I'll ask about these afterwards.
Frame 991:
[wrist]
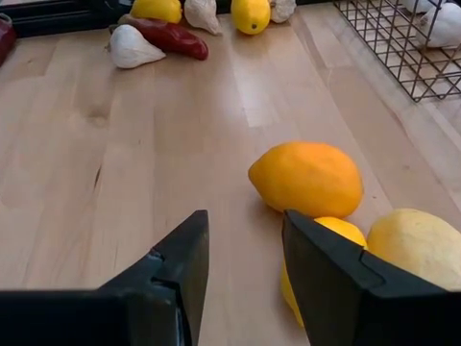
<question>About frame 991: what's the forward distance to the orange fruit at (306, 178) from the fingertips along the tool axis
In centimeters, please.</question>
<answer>Approximately 9.7 centimetres</answer>
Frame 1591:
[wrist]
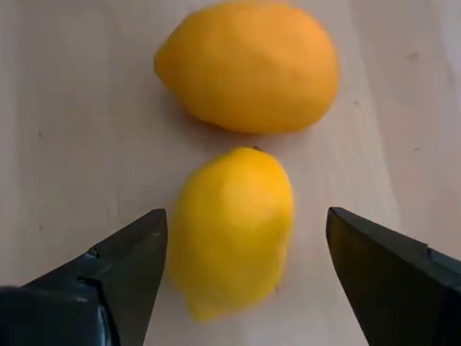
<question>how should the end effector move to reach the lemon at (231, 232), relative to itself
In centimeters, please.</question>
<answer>Left: 0.4 centimetres, then down: 0.2 centimetres, then back: 0.1 centimetres</answer>
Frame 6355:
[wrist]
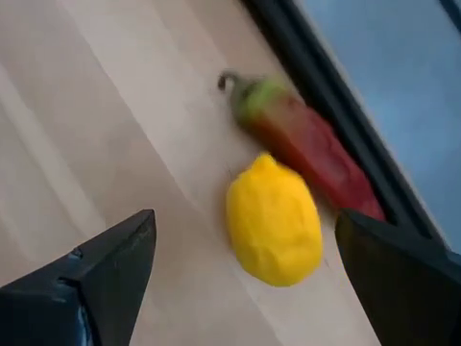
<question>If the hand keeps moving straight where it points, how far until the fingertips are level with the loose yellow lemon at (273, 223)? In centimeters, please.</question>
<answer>Approximately 3.6 centimetres</answer>
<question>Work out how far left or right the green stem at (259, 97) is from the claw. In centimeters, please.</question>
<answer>Right: 1.5 centimetres</answer>
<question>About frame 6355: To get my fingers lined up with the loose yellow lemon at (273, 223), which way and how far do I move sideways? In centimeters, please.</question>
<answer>Right: 1.8 centimetres</answer>
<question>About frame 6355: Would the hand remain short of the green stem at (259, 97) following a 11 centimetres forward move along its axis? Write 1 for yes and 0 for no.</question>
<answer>0</answer>
